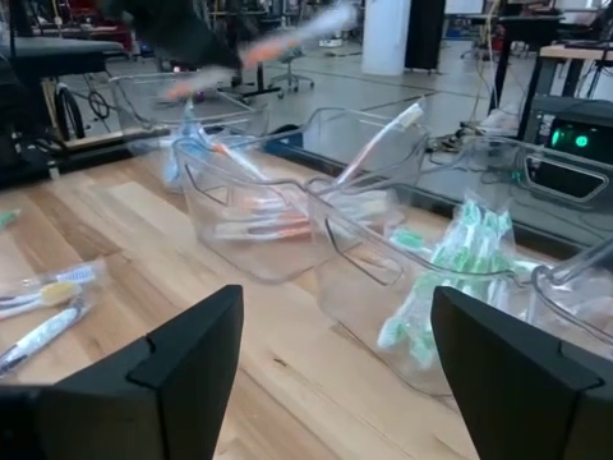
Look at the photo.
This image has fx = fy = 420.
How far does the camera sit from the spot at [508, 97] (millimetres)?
3598 millimetres.

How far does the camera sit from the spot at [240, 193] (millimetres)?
470 millimetres.

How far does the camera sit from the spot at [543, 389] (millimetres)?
65 millimetres.

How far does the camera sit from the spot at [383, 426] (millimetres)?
256 millimetres.

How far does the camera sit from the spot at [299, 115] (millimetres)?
4428 millimetres.

